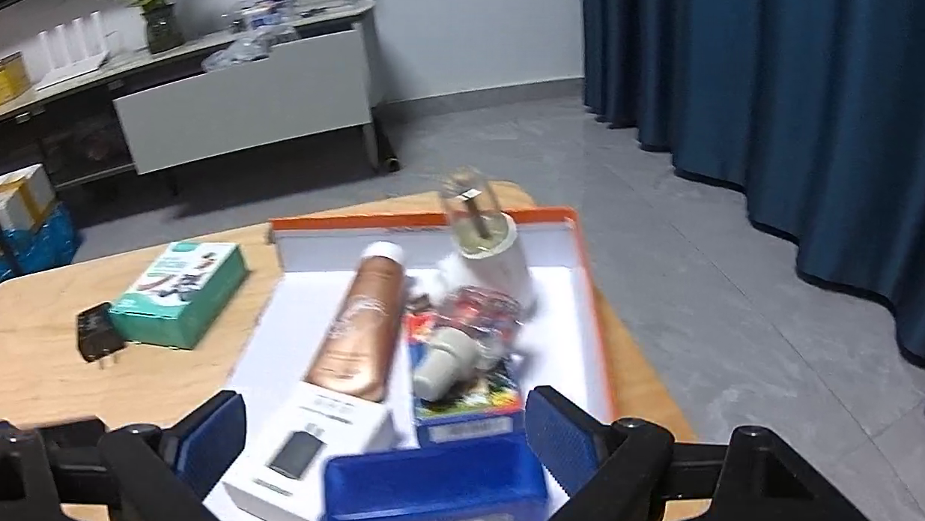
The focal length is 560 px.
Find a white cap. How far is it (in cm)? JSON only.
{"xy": [454, 354], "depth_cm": 28.7}
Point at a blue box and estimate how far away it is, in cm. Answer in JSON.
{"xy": [478, 493], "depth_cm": 22.1}
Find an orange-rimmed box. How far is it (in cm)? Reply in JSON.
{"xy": [562, 351], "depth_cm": 33.2}
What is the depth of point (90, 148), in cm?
142.2
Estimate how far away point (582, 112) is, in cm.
174.6
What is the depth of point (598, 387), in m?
0.270
